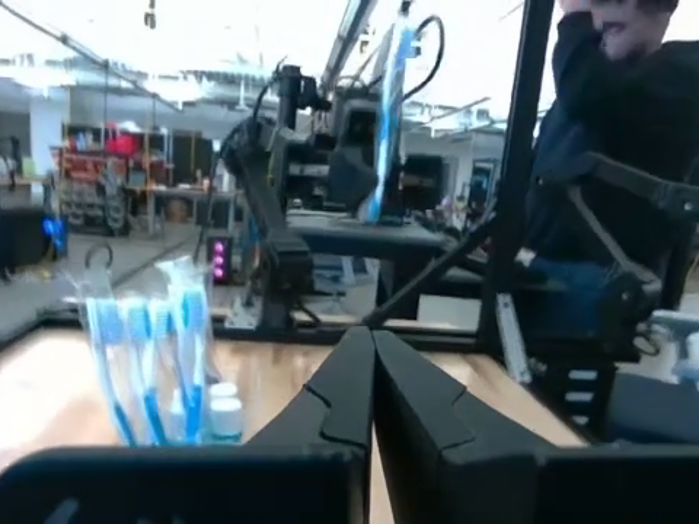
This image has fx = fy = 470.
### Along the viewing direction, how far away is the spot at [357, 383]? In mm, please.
77 mm.

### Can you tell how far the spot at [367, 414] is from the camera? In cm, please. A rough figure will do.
7 cm.

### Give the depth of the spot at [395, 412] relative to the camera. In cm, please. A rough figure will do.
8 cm.

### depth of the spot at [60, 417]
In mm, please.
462 mm.

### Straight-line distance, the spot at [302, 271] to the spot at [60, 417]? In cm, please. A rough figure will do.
38 cm.

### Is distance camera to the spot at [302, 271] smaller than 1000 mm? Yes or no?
Yes.

